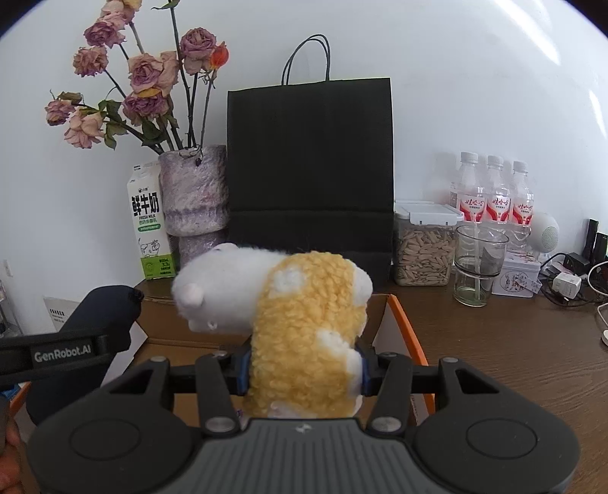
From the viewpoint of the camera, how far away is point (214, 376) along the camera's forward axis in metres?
0.077

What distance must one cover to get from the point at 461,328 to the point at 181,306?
336 millimetres

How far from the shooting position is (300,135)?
376 millimetres

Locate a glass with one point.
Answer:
[479, 266]

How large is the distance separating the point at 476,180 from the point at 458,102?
5.98 inches

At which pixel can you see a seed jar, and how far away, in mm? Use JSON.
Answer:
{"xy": [424, 243], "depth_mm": 406}

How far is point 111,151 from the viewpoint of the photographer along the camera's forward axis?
519 millimetres

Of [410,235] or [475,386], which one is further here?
[410,235]

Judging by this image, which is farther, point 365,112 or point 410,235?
point 410,235

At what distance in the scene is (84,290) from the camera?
28.12 inches

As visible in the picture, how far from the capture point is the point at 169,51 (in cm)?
26.5

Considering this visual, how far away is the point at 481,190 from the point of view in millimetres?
414

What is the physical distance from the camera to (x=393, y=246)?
0.433 meters

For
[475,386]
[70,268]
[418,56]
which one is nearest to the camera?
[475,386]

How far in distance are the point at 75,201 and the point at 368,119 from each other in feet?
2.569

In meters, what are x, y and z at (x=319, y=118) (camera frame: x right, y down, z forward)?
(0.022, -0.224, 0.361)

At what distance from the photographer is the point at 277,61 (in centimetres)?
40.5

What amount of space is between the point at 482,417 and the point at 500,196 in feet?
1.664

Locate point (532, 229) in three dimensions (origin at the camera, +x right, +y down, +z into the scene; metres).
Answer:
(0.446, -0.088, 0.416)
